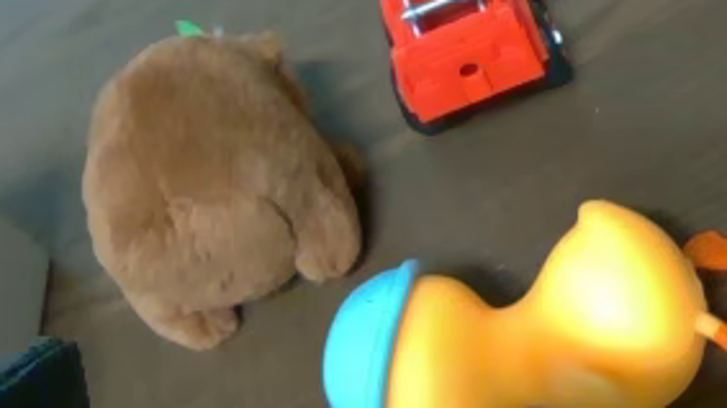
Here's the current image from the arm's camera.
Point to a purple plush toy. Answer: not visible
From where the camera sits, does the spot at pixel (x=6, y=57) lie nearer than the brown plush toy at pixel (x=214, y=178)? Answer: no
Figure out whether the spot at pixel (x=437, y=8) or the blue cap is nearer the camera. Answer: blue cap
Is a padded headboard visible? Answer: no
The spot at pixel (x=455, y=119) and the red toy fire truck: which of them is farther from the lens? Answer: spot at pixel (x=455, y=119)
